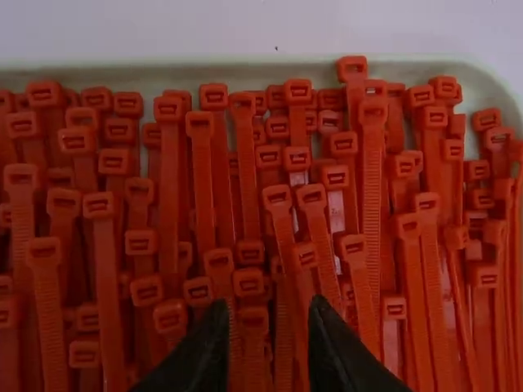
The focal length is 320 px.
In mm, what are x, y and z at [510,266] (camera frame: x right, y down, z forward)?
(92, 26, 120)

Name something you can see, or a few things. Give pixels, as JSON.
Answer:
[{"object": "ties", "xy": [252, 283]}]

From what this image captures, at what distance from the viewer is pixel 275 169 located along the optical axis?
4.33 inches

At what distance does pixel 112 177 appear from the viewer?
100mm

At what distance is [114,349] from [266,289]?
48 millimetres

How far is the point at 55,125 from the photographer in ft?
0.334

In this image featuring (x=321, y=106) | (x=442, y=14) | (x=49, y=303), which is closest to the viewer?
(x=49, y=303)

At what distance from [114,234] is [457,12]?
0.166 m

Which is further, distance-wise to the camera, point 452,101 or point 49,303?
point 452,101

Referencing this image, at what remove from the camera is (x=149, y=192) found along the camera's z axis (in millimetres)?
102

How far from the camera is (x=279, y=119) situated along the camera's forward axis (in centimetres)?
11.3

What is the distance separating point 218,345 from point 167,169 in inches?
2.20

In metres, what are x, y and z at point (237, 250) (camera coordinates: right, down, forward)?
(-0.010, 0.017, 0.104)

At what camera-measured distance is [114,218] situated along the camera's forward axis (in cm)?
9.8

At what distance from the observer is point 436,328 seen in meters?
0.112

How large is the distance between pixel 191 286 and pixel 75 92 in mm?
75

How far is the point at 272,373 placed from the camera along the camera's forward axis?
4.07 inches

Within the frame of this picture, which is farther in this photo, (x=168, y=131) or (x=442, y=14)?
(x=442, y=14)
